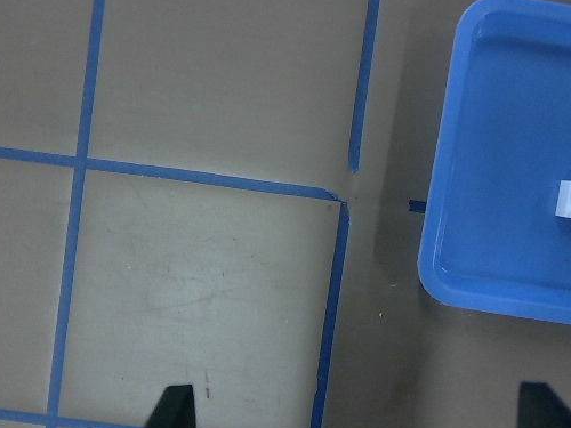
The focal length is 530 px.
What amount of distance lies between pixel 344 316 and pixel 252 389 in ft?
0.353

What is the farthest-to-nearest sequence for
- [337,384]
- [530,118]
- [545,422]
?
[337,384], [530,118], [545,422]

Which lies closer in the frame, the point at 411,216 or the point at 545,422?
the point at 545,422

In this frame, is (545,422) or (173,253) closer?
(545,422)

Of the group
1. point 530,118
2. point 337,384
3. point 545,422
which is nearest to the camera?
point 545,422

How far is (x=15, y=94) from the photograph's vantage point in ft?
1.580

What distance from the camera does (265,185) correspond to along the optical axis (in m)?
0.475

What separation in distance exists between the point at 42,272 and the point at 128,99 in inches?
6.85

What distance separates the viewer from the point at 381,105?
1.525 feet

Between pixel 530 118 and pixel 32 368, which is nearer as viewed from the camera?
pixel 530 118

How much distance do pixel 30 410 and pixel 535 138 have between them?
0.521 meters

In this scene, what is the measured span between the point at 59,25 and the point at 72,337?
0.279 m

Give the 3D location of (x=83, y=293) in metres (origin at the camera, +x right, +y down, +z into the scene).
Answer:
(-0.182, 0.072, 0.493)

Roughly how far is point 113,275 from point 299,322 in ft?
0.569

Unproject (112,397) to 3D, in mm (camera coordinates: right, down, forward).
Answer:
(-158, 168, 500)

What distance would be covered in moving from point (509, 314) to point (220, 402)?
0.269 m

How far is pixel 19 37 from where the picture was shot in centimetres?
47.7

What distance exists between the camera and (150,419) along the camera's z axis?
128 millimetres

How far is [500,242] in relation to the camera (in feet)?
1.534

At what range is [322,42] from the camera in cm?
46.4

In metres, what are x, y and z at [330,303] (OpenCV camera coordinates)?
(0.041, 0.081, 0.482)

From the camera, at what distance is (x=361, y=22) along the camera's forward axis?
1.509 feet

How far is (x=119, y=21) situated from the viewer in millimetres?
472
